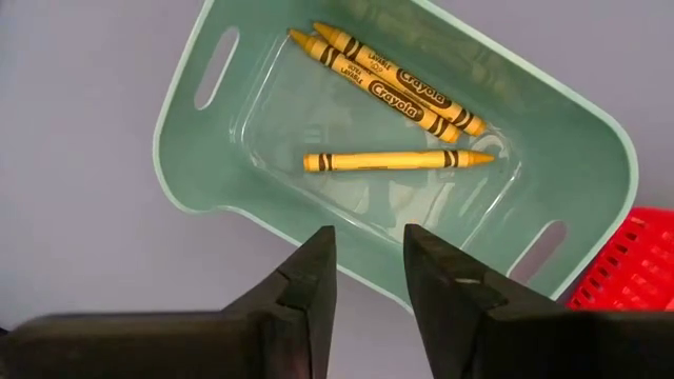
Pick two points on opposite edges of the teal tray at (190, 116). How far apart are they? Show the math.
True size ≈ 15.6 cm
Edges: (184, 51), (607, 240)
Size in pixels = sqrt((607 - 184)^2 + (240 - 51)^2) = 463 px
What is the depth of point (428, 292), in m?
0.09
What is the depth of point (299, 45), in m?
0.17
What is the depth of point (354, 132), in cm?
17.3
